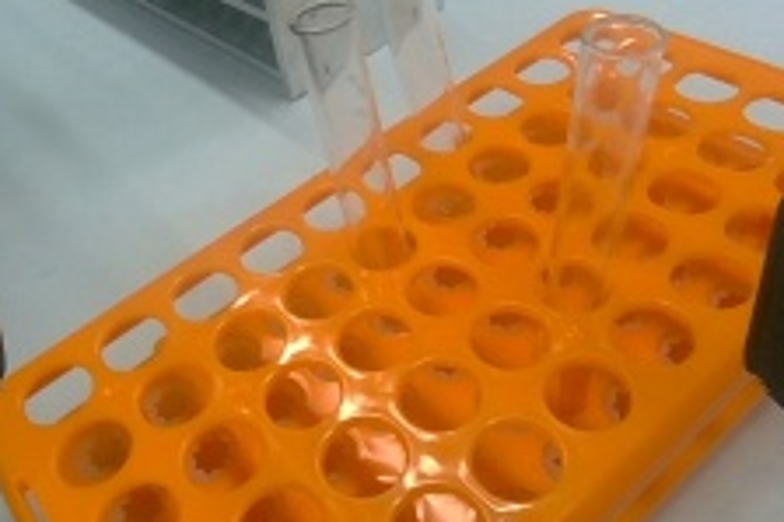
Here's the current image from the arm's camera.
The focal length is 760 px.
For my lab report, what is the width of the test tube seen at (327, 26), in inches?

0.5 in

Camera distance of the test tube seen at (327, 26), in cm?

16.1 cm

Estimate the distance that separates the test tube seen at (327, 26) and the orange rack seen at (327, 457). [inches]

3.6 in

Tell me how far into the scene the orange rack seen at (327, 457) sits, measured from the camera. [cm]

16.6 cm

